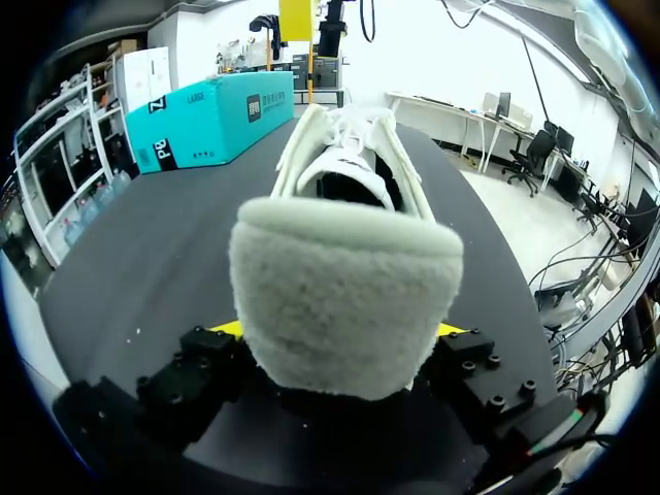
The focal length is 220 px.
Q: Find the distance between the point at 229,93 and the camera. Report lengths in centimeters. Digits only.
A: 26.7
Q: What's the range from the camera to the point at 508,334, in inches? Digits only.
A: 4.7
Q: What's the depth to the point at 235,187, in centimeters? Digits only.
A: 26.3
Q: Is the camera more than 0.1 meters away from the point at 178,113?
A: yep
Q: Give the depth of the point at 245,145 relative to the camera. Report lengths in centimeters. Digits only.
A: 36.8
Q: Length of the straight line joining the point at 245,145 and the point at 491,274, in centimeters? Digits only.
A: 43.8
